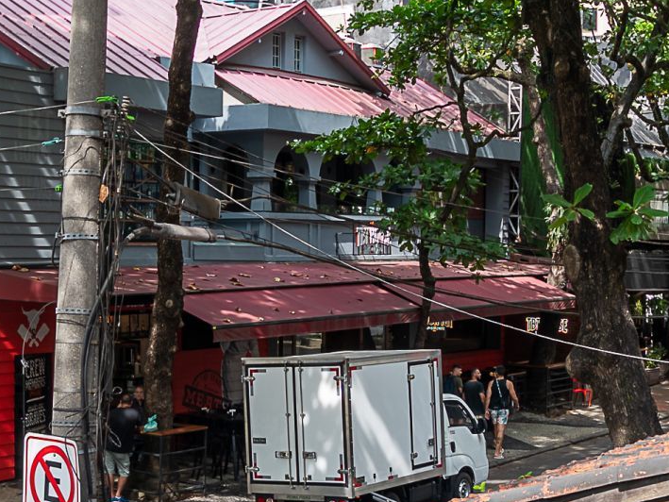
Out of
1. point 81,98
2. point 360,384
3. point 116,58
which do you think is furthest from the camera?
point 116,58

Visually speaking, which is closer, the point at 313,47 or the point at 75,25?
the point at 75,25

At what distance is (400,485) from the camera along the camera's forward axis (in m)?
17.4

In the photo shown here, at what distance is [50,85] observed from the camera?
68.0ft

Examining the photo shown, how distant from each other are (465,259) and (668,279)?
665 inches

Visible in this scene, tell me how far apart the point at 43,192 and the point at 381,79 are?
504 inches

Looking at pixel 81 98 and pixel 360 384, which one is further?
pixel 360 384

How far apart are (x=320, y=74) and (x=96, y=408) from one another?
22276 mm

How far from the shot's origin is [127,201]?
28.5ft

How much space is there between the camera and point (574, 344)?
13343 millimetres

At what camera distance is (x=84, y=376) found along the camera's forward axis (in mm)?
7603

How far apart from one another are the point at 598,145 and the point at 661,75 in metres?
15.4

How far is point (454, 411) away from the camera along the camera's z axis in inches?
784

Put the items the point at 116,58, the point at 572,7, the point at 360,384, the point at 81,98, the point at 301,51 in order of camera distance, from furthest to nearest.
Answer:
the point at 301,51 → the point at 116,58 → the point at 360,384 → the point at 572,7 → the point at 81,98

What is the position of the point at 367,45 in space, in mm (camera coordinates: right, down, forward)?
(959, -5954, 36343)

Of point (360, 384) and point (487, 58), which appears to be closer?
point (360, 384)

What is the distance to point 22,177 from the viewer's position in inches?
791

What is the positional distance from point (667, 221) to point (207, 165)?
59.3 feet

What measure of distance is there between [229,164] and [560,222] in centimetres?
1485

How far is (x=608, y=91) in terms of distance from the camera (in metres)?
28.2

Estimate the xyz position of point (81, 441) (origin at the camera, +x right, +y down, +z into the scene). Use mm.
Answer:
(-1563, 1176, 7669)

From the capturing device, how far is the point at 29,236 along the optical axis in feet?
66.6

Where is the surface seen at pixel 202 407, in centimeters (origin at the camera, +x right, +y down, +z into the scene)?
(-255, 301, 2392)
